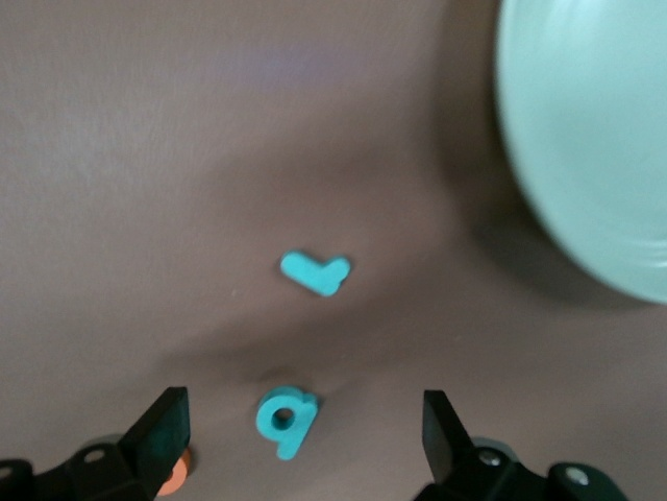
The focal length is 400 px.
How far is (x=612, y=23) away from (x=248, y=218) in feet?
0.524

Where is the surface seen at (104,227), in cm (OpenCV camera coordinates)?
(-9.1, -1.0, 15.7)

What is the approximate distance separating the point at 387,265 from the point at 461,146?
57mm

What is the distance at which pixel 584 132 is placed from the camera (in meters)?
0.162

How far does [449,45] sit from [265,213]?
0.096 meters

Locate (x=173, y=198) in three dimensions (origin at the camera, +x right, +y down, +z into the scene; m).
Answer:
(-0.064, -0.021, 0.157)

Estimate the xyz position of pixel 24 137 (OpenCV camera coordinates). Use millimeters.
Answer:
(-115, -42, 147)

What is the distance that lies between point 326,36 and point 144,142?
7.9 cm

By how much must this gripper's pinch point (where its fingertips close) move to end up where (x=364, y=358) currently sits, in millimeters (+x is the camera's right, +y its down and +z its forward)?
(24, -12, 19)

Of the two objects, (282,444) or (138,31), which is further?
(282,444)

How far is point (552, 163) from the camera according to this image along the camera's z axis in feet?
0.524

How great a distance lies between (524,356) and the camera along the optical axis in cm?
19.1

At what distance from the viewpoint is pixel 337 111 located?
0.155 meters

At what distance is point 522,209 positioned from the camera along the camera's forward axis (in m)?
0.172

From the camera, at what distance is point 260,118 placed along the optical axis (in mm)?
153

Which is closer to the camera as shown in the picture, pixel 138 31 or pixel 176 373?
pixel 138 31

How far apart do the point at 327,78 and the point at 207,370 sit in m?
0.131

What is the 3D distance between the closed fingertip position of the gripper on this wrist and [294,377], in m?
0.020

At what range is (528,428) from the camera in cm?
20.2

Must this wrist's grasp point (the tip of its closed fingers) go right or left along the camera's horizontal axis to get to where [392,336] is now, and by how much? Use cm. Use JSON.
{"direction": "right", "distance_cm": 3.6}

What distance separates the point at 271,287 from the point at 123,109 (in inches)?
3.46

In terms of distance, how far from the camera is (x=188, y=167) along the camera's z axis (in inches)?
6.10

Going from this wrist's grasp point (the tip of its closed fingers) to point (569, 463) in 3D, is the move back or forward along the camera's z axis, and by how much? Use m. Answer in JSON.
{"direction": "back", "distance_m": 0.063}

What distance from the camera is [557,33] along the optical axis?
15.1cm
